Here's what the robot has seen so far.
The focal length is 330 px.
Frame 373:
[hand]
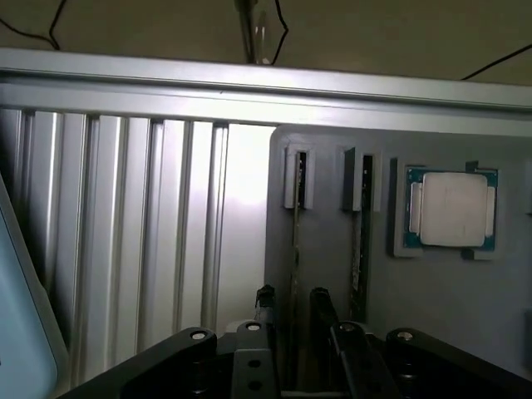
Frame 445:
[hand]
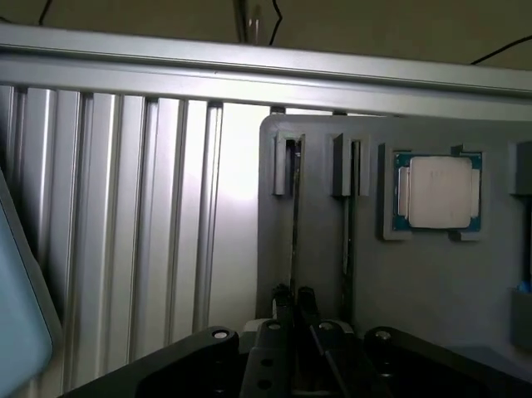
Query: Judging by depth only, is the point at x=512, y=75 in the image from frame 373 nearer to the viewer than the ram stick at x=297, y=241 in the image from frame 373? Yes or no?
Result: no
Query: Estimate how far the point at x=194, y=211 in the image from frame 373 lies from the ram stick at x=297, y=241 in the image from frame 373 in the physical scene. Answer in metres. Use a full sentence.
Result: As the crow flies, the ram stick at x=297, y=241 in the image from frame 373 to the point at x=194, y=211 in the image from frame 373 is 0.065 metres.
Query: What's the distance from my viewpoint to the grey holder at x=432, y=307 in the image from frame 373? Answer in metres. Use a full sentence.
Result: By my estimate, the grey holder at x=432, y=307 in the image from frame 373 is 0.197 metres from the camera.
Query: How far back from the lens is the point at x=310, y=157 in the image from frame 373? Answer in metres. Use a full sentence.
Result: The camera sees the point at x=310, y=157 in the image from frame 373 at a depth of 0.178 metres.
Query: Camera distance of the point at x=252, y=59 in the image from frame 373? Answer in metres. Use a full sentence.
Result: The picture puts the point at x=252, y=59 in the image from frame 373 at a depth of 0.577 metres.
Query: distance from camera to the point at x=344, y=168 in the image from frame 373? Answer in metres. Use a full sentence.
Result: In camera coordinates, the point at x=344, y=168 in the image from frame 373 has a depth of 0.195 metres.
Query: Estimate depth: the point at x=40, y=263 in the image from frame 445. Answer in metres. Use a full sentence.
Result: Along the camera's viewing axis, the point at x=40, y=263 in the image from frame 445 is 0.197 metres out.
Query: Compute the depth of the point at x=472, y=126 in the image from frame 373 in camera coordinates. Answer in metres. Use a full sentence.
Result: The point at x=472, y=126 in the image from frame 373 appears at a camera distance of 0.202 metres.
